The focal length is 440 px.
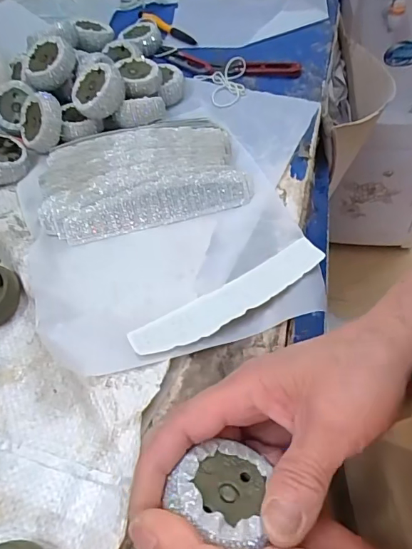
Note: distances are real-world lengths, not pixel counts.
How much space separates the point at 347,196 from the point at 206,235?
0.75m

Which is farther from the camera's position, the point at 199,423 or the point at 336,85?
the point at 336,85

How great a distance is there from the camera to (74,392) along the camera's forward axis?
11.64 inches

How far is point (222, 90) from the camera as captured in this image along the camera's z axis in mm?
495

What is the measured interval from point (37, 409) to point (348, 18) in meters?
0.75

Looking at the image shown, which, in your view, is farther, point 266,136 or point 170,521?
point 266,136

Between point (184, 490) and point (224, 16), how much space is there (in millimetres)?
636

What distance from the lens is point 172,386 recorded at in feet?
0.98

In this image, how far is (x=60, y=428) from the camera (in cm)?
28.5

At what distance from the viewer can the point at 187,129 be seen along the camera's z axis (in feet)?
1.36

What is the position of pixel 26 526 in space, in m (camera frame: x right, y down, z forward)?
(-0.103, 0.145, 0.254)

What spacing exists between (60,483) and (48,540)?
0.097 ft

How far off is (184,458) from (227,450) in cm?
2.4

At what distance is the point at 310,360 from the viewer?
0.662 feet

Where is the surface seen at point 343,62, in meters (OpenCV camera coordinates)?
(0.203, -0.314, 0.653)

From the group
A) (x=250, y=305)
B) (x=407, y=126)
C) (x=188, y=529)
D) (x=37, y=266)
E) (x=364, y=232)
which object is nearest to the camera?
(x=188, y=529)

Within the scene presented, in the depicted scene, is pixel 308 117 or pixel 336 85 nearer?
pixel 308 117

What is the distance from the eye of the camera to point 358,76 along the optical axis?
0.65m

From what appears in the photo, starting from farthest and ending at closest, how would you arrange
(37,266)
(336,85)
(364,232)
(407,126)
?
1. (364,232)
2. (407,126)
3. (336,85)
4. (37,266)

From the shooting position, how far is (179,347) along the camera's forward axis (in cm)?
30.2

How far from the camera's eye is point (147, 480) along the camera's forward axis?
0.19 metres

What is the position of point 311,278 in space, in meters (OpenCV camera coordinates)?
(0.081, 0.003, 0.338)

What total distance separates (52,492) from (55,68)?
1.240 feet
